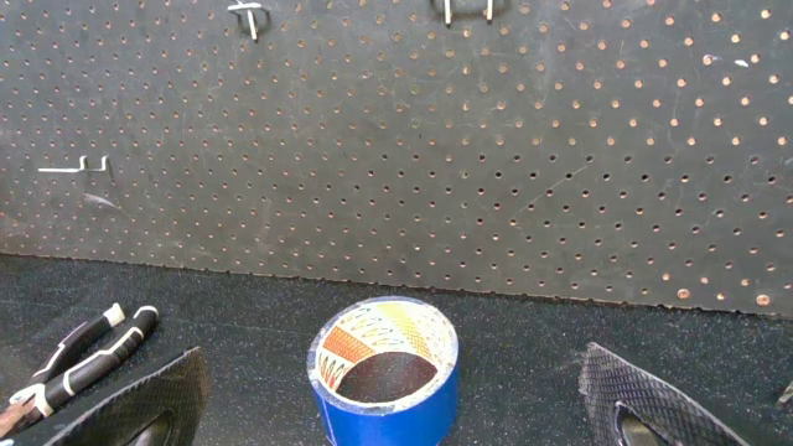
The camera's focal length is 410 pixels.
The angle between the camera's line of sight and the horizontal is 30°.
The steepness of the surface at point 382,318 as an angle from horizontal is 87°.
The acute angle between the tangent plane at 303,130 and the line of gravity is 9°.
